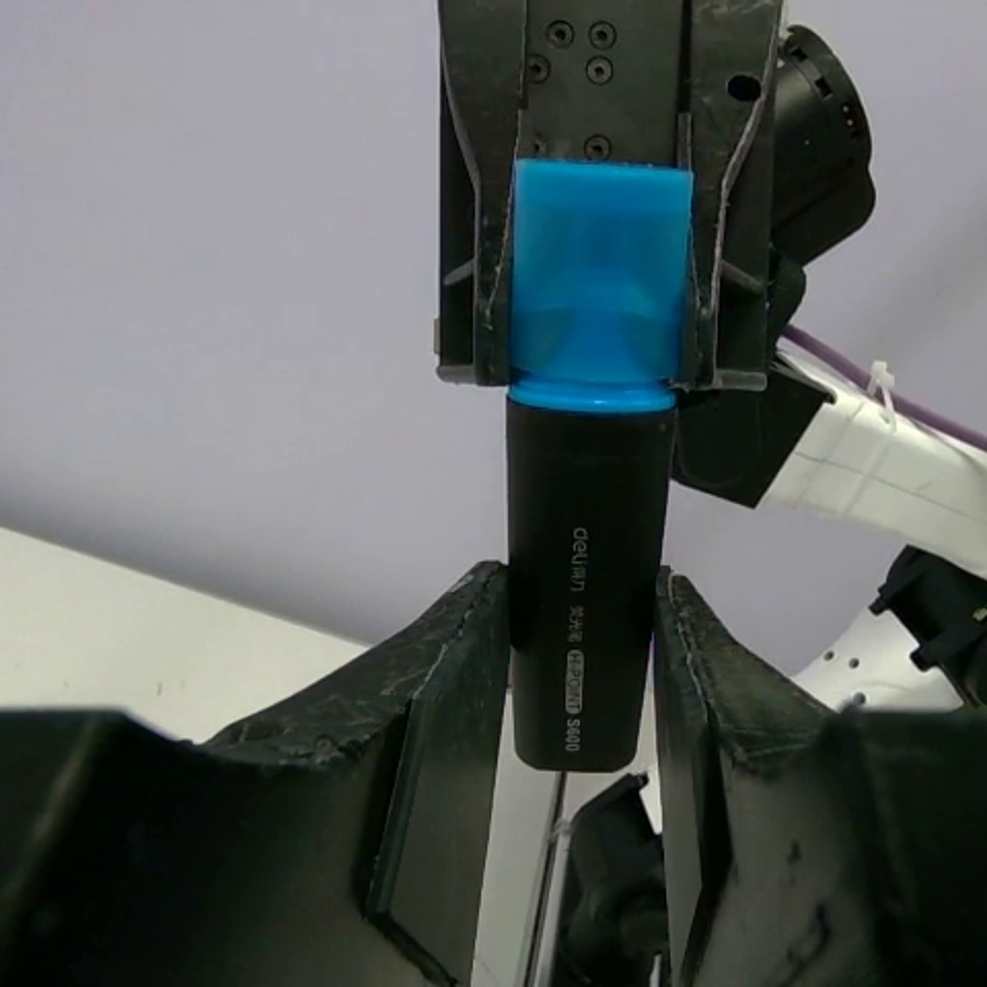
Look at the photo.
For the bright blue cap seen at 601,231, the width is 0.03 m.
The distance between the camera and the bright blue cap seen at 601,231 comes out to 0.12 m.
